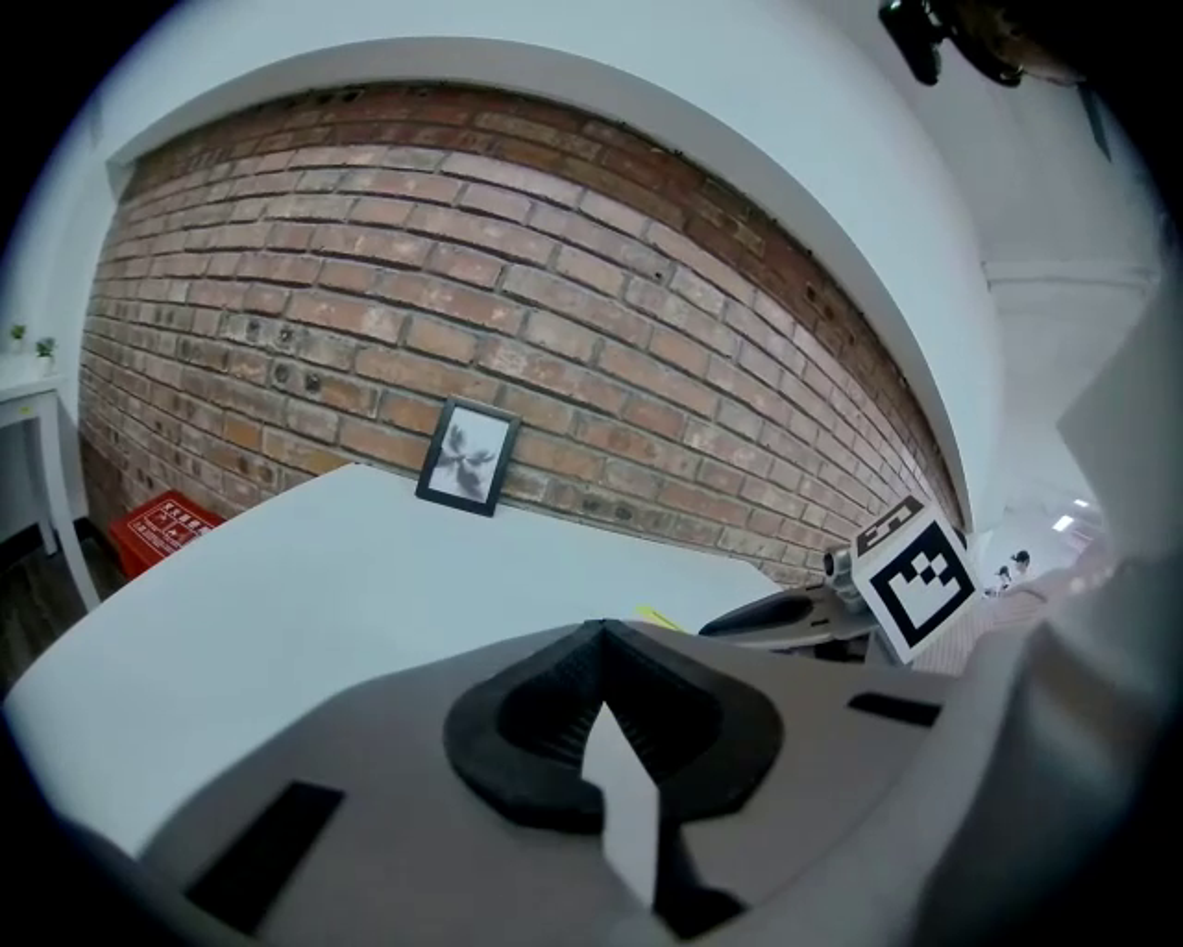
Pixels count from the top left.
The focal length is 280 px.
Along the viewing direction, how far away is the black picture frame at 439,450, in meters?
0.353
